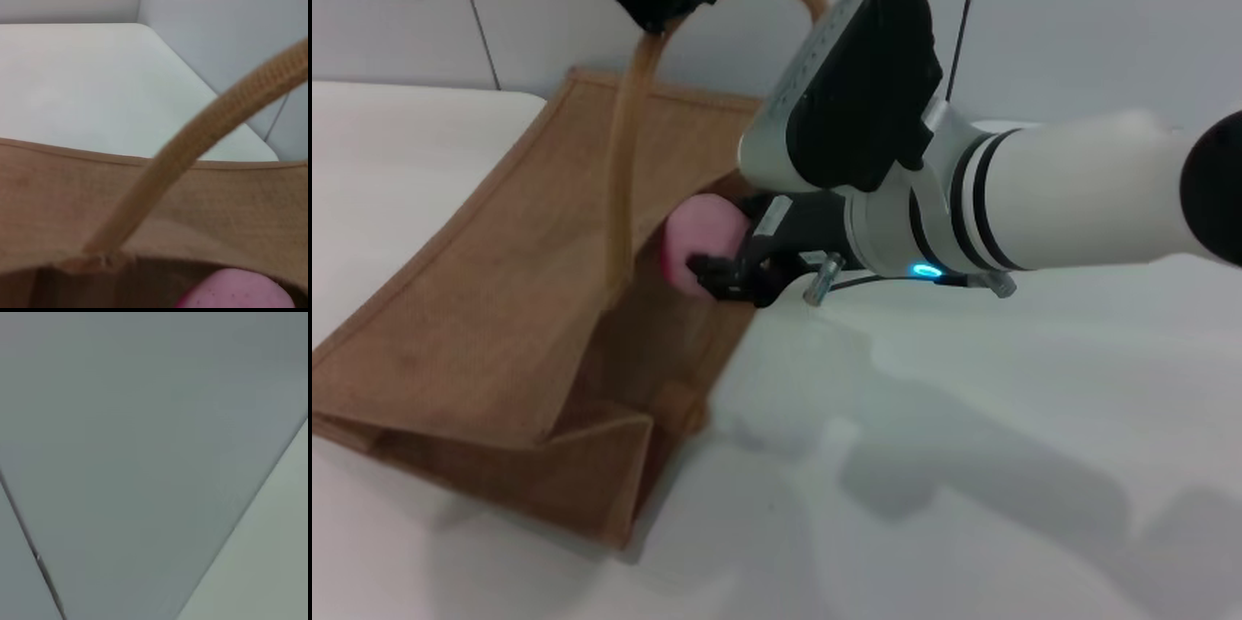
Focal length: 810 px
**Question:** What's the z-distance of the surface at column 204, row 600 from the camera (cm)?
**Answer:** 61.8 centimetres

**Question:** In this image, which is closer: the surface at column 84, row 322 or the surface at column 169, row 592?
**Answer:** the surface at column 84, row 322

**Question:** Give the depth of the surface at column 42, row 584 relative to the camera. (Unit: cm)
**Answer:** 46.9 centimetres

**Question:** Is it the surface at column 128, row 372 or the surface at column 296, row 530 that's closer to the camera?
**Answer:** the surface at column 128, row 372

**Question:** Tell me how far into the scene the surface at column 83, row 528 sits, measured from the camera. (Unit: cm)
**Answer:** 49.4 centimetres

